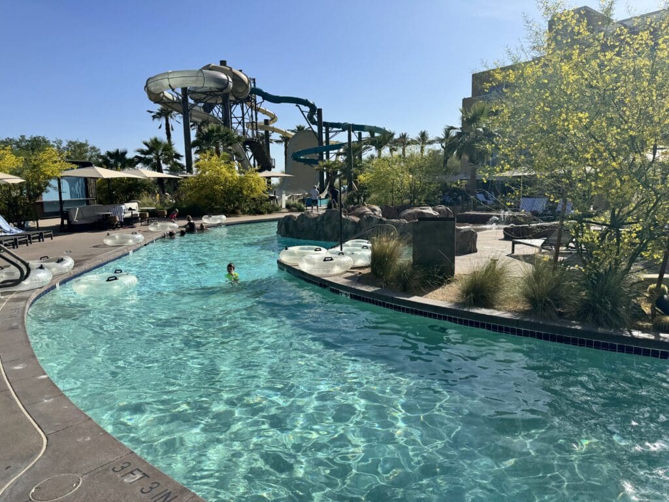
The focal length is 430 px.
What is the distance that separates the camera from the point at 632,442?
3.65m

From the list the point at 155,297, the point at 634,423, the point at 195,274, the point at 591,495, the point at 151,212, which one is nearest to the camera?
the point at 591,495

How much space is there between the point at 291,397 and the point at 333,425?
69 cm

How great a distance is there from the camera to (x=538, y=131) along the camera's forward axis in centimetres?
627

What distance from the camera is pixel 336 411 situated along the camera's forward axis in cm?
427

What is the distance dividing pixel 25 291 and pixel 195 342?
3.82 metres

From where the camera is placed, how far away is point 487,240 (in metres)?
13.2

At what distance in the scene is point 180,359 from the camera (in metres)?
5.53

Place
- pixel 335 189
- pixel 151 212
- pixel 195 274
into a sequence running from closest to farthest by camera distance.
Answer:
1. pixel 195 274
2. pixel 151 212
3. pixel 335 189

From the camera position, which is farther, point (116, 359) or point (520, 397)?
point (116, 359)

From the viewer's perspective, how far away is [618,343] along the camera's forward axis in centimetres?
520

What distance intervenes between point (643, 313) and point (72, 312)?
8.86 metres

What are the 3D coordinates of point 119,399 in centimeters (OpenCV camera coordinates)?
(-229, 157, 452)

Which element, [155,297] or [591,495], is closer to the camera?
[591,495]

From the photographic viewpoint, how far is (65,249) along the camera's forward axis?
40.3ft

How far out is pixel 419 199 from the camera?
72.8 ft

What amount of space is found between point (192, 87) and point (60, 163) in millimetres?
18709

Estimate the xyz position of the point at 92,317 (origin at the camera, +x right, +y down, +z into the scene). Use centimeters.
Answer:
(-409, 112, 718)

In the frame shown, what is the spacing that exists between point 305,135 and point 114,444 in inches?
1741

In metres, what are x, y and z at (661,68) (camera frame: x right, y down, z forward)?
(4.08, -2.28, 5.30)

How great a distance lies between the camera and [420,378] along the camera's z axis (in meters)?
4.92

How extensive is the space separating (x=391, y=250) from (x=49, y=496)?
6355mm

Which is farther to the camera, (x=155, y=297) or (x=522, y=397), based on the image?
(x=155, y=297)
